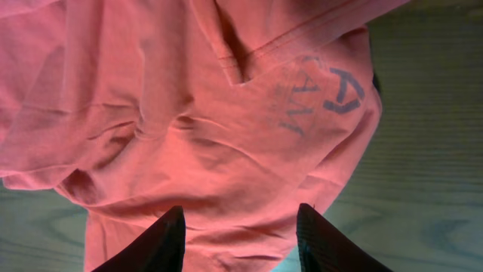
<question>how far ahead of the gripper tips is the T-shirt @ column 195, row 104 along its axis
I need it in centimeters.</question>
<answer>About 13.9 centimeters, forward only.</answer>
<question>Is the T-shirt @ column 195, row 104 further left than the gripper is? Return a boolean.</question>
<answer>true</answer>
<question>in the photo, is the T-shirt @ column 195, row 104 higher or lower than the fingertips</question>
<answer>The T-shirt @ column 195, row 104 is higher in the photo.</answer>
